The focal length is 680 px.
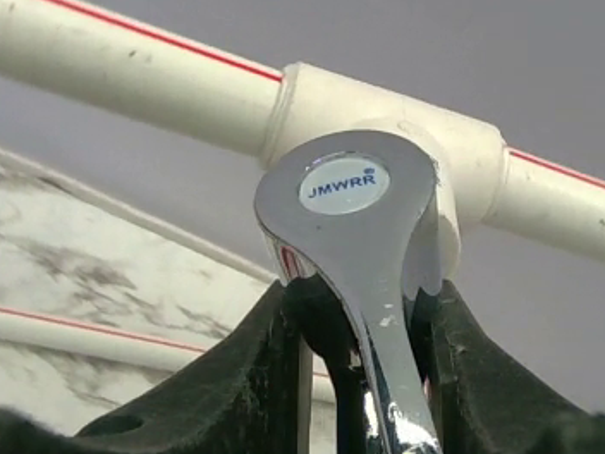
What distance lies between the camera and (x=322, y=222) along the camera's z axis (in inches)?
5.47

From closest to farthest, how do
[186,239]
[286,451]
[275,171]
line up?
[286,451]
[275,171]
[186,239]

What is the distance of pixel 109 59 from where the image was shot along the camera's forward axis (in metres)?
0.16

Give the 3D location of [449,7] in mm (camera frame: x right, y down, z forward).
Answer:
(107, -160, 477)

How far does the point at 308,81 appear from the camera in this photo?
17.2 centimetres

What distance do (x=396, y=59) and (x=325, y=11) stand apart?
0.06 metres

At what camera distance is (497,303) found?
61.7cm

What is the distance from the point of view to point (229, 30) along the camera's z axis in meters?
0.54

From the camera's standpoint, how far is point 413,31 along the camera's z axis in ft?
1.62

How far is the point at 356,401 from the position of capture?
4.77 inches

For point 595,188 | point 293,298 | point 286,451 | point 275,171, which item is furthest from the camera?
point 595,188

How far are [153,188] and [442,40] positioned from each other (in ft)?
1.03

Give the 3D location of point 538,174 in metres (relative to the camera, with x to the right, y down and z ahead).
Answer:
(0.066, -0.015, 0.182)

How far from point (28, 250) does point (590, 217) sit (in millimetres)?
529

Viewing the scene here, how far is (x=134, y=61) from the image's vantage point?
0.540ft

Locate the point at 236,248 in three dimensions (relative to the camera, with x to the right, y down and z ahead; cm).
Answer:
(-6.3, 2.1, 67.6)

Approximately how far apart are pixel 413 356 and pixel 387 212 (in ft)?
0.11

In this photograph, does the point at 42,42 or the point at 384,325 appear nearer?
the point at 384,325

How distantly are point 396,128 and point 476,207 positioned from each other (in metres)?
0.03

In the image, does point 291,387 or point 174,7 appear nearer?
point 291,387

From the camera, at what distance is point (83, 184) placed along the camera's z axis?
682 mm

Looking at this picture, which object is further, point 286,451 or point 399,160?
point 399,160

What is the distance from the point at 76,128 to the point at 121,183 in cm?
6.4
